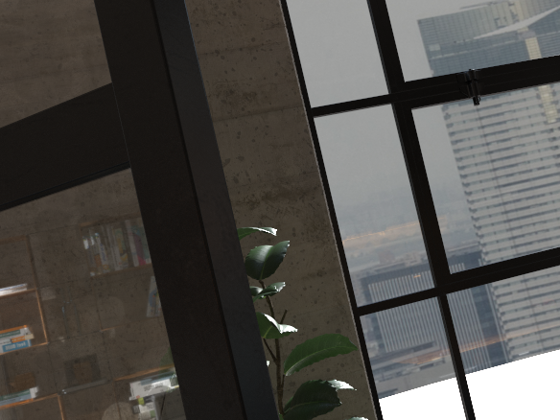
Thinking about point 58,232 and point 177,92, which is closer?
point 177,92

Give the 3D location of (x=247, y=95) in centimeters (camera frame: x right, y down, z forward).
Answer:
(-9, -34, 251)

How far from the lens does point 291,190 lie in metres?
2.50

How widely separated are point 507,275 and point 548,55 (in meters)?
0.76

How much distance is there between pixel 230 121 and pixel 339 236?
0.47 m

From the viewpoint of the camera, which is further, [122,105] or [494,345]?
[494,345]

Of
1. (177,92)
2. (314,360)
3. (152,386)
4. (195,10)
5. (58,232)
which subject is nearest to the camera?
(177,92)

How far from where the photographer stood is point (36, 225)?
59 cm

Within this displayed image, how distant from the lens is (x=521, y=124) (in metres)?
2.75

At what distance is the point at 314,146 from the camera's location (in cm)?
254

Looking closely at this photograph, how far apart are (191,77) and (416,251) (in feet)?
7.14

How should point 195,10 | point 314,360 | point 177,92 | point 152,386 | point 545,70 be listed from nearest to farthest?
point 177,92, point 152,386, point 314,360, point 195,10, point 545,70

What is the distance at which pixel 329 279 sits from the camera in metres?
2.50

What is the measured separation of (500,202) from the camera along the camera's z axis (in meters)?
2.71

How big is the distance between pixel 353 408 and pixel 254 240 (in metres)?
0.57

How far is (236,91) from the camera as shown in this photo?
250 centimetres

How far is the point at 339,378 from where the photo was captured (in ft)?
8.09

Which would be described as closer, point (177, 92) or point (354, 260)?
point (177, 92)

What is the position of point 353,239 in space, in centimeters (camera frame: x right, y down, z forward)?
(23, 9, 260)

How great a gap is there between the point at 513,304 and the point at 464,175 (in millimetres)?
441

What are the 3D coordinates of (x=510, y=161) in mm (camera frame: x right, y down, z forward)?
(753, -158, 2732)

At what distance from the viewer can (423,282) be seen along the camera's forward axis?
8.62 feet

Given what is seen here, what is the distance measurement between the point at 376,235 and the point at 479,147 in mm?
461
